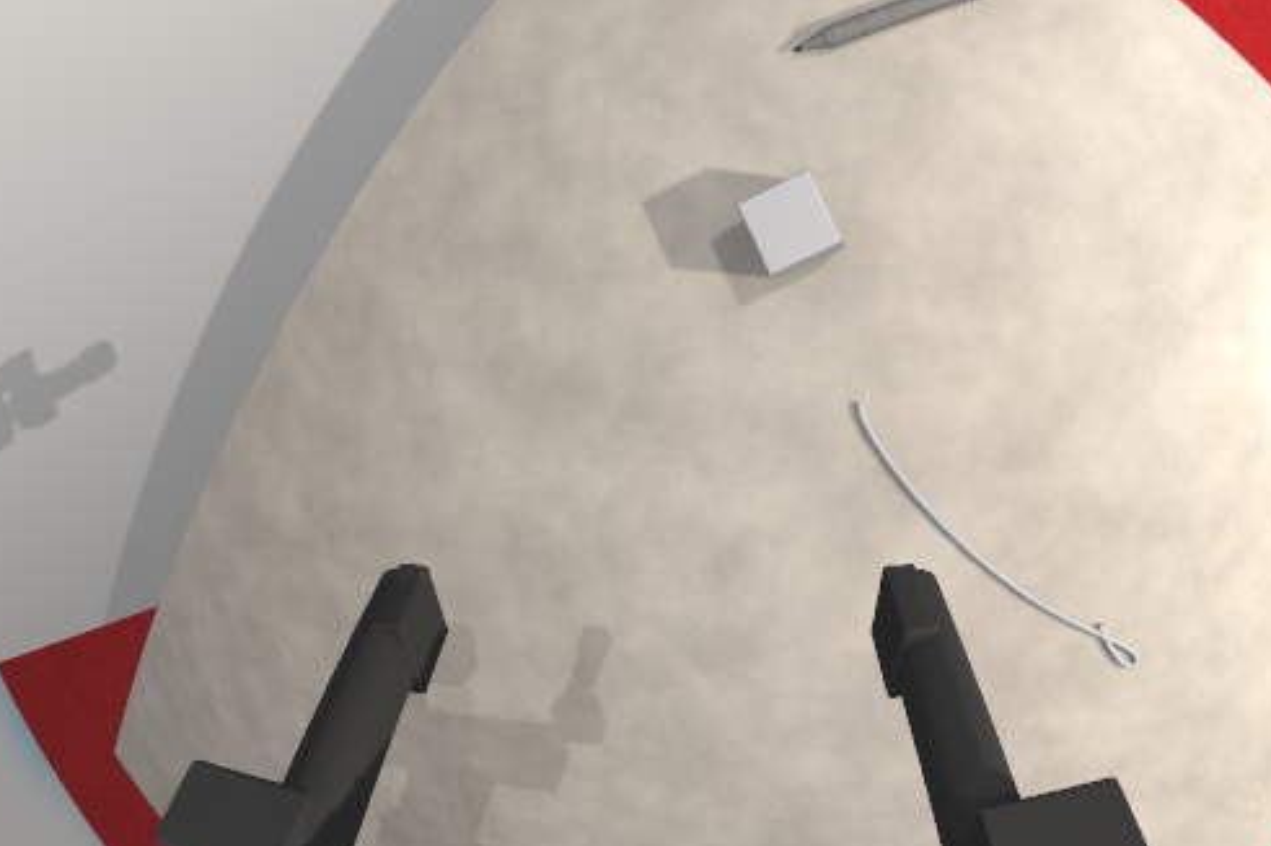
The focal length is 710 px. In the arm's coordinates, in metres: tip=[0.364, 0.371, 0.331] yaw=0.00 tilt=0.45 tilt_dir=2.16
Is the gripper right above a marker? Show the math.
Marker: pixel (896, 14)
Going straight down, the gripper lands at: (812, 407)
Offset right in the image: about 0.059 m
Offset up in the image: about 0.239 m
Image right, in the arm's axes = (cos(yaw), sin(yaw)) = (cos(0.00), sin(0.00)) = (1.000, 0.000)
Image up, in the arm's axes = (-sin(yaw), cos(yaw)) = (0.000, 1.000)
Move = offset right * image right + offset up * image up = 0.059 * (1.000, 0.000) + 0.239 * (0.000, 1.000) = (0.059, 0.239) m
New position = tip + move = (0.364, 0.371) + (0.059, 0.239) = (0.423, 0.610) m
Distance to move = sqrt(0.059^2 + 0.239^2) = 0.246 m
Lined up (within 0.02 m)? 0.246 >= 0.02, so no
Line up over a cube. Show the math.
Cube: pixel (790, 226)
Going straight down, the gripper lands at: (812, 407)
Offset right in the image: about -0.007 m
Offset up in the image: about 0.105 m
Image right, in the arm's axes = (cos(yaw), sin(yaw)) = (cos(0.00), sin(0.00)) = (1.000, 0.000)
Image up, in the arm's axes = (-sin(yaw), cos(yaw)) = (0.000, 1.000)
Move = offset right * image right + offset up * image up = -0.007 * (1.000, 0.000) + 0.105 * (0.000, 1.000) = (-0.007, 0.105) m
New position = tip + move = (0.364, 0.371) + (-0.007, 0.105) = (0.357, 0.476) m
Distance to move = sqrt((-0.007)^2 + 0.105^2) = 0.105 m
Lined up to begin with (within 0.02 m)? 0.105 >= 0.02, so no
